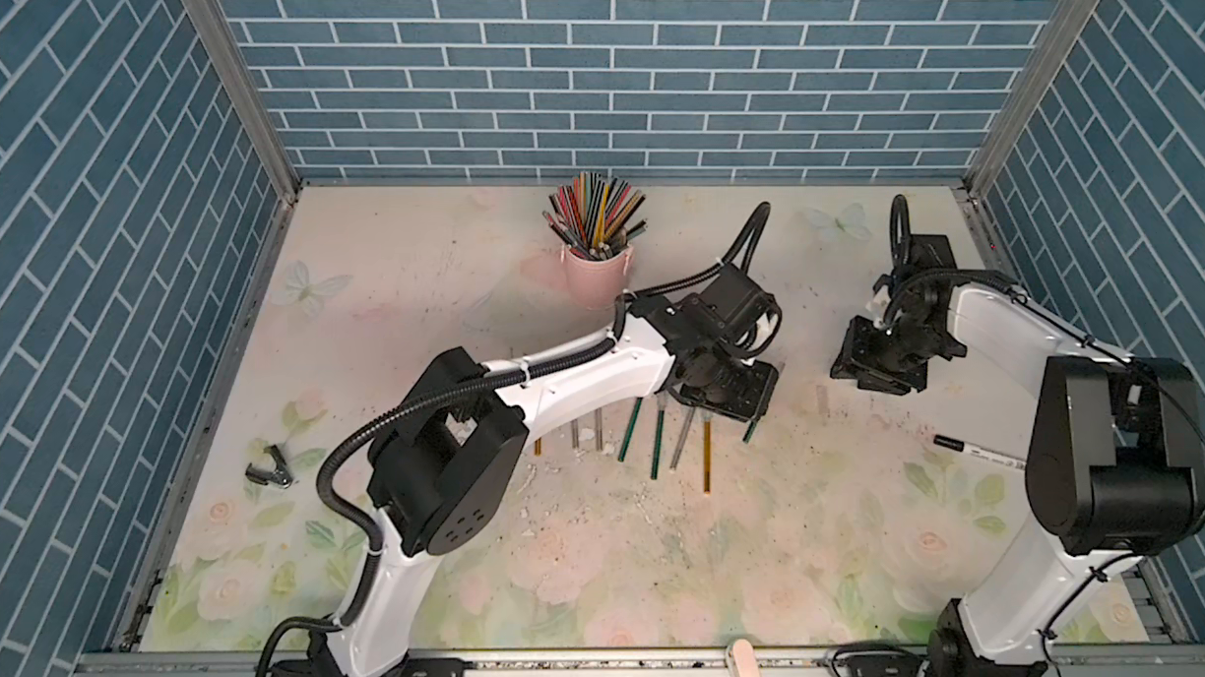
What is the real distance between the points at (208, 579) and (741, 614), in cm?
60.9
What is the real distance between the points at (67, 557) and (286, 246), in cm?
51.7
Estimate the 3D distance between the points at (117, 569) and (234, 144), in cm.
60.0
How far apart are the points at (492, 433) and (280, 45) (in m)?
0.812
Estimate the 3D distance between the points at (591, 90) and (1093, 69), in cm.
70.2
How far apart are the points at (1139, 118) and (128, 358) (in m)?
1.267
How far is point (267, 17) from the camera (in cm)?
102.7
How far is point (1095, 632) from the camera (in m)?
0.802
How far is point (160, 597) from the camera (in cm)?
82.1
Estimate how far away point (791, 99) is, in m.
1.141
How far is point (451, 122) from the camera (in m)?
1.173
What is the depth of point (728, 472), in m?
0.915
